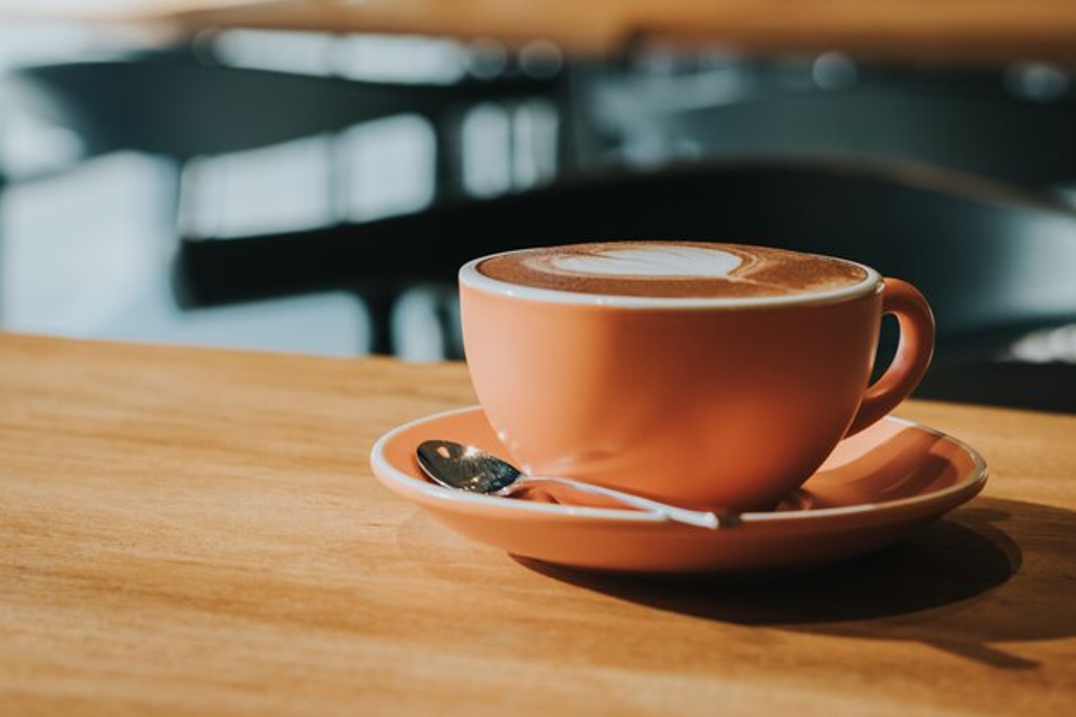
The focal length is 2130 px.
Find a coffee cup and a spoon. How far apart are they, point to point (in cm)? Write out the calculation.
Coffee cup: at (683, 363), depth ≈ 52.2 cm
Spoon: at (509, 482), depth ≈ 56.1 cm
Difference across the image ≈ 5.3 cm
Depth difference = 56.1 - 52.2 = 3.9 cm
Straight-line distance = √(difference across the image² + depth difference²) = √(5.3² + 3.9²) = 6.6 cm
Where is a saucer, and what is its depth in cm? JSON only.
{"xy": [638, 540], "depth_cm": 50.5}
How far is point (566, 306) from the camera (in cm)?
52.7
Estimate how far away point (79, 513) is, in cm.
59.4
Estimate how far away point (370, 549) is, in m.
0.56
